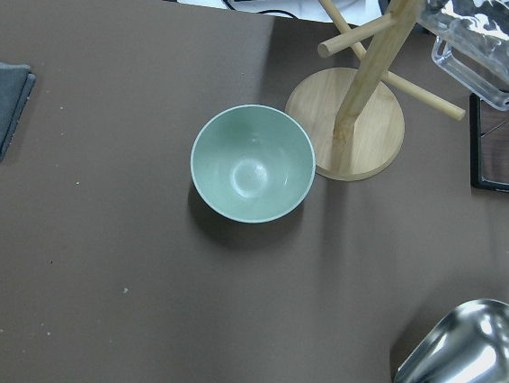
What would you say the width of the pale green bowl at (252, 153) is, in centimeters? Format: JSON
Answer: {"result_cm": 13.4}
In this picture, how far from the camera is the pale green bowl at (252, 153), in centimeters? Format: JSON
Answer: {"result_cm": 49.7}
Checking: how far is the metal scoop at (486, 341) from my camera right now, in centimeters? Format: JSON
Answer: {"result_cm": 43.5}
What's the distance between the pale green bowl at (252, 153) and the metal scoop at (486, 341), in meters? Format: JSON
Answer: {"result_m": 0.323}
